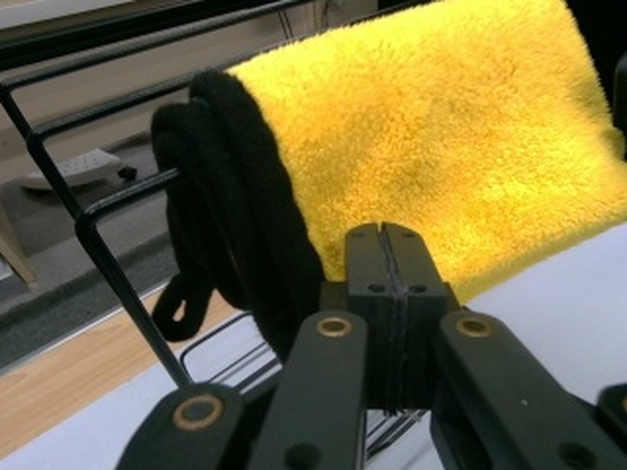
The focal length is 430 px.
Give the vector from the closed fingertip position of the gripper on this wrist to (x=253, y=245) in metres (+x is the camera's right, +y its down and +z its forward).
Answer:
(-0.032, -0.005, 0.003)

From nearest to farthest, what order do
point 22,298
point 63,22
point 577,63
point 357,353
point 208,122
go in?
point 357,353
point 208,122
point 577,63
point 63,22
point 22,298

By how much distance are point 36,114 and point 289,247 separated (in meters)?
1.304

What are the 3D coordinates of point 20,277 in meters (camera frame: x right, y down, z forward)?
(-0.869, 0.126, 1.304)

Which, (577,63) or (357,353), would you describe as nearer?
(357,353)

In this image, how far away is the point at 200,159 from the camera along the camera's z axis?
11.1cm

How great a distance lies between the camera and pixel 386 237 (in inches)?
3.91

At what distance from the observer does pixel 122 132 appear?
1.311 meters

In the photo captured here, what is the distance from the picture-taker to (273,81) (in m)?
0.116

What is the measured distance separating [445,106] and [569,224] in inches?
2.12

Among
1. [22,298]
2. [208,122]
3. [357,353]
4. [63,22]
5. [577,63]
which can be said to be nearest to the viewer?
[357,353]

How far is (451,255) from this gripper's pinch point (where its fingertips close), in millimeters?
29

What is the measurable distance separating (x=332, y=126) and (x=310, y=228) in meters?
0.029

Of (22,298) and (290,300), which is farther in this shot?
(22,298)

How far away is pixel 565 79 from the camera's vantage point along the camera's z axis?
5.54 inches

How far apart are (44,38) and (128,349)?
0.672 m

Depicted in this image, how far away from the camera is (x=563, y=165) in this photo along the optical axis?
13.5 centimetres

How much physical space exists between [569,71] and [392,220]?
8.4 cm

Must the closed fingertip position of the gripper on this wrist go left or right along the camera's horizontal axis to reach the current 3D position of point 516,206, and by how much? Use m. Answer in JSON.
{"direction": "right", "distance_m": 0.048}

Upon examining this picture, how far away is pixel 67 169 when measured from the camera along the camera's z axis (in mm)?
1610

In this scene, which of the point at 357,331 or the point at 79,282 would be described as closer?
the point at 357,331

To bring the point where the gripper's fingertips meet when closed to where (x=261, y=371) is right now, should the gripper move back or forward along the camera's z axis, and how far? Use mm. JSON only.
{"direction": "forward", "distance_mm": 242}

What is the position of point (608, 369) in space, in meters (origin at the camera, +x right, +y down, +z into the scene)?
(0.238, 0.108, 0.328)

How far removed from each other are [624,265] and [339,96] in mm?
422

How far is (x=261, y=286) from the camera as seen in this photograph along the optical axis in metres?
0.119

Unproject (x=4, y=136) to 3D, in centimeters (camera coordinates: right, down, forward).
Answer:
(-79.5, -25.5, 113.3)

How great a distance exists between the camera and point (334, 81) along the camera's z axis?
0.119m
